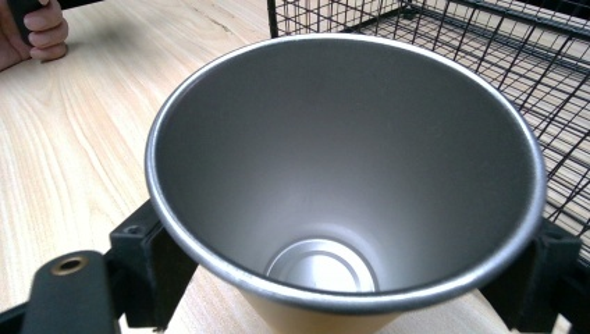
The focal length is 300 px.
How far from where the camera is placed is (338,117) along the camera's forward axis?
0.318ft

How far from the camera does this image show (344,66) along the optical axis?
0.283 feet

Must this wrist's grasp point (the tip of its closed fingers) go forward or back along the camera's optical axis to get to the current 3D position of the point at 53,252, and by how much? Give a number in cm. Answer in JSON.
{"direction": "forward", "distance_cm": 5.7}

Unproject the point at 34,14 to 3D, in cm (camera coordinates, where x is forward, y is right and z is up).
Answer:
(28.0, -24.2, 14.2)

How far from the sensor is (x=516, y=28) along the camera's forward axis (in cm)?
33.8

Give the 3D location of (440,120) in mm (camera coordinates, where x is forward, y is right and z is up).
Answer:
(78, 38, 12)

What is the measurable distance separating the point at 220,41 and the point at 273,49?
28.6 centimetres

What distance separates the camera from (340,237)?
0.135 m

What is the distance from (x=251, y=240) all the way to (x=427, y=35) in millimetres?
320

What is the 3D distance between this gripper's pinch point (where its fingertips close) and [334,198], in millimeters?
16

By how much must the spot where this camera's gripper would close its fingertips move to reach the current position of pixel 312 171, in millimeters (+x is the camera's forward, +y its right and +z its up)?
(2, -2, 5)

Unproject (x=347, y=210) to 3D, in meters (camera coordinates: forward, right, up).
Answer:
(0.126, 0.022, -0.018)

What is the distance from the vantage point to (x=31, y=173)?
0.209m

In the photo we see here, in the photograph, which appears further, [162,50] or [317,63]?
[162,50]

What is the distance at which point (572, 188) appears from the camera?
7.39 inches

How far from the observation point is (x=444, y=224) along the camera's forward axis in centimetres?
7.8

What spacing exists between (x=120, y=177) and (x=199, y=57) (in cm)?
16.1

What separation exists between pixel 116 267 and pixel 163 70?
275 millimetres

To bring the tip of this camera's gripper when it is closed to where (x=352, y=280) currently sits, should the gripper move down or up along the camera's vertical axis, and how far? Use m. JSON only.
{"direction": "down", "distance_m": 0.039}

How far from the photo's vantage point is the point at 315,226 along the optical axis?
0.137 metres

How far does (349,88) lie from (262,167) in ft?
0.123

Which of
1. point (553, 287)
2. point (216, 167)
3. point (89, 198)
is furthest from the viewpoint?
point (89, 198)

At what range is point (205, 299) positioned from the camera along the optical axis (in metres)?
0.151

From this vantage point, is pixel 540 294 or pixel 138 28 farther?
pixel 138 28

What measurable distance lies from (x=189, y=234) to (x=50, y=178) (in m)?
0.221

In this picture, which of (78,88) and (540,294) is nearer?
(540,294)

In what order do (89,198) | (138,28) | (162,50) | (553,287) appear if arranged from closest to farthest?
(553,287)
(89,198)
(162,50)
(138,28)
